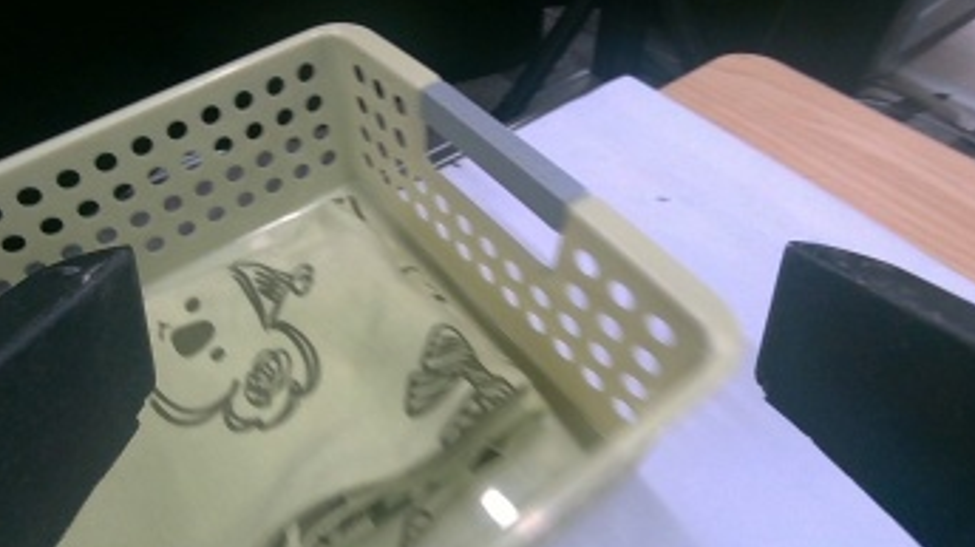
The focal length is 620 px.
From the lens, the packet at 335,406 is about 20cm away.
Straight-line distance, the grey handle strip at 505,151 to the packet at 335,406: 10cm.
